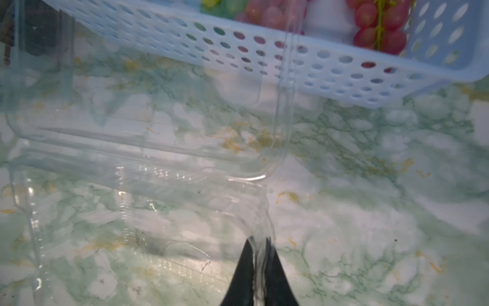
If this photo were flipped top-to-bottom, on which side of centre would the basket seen at (340, 71) be: right or left?
Options: right | left
right
Which vertical edge of the frame is not the closest one to the basket seen at (340, 71), left or right?
Options: right | left
left
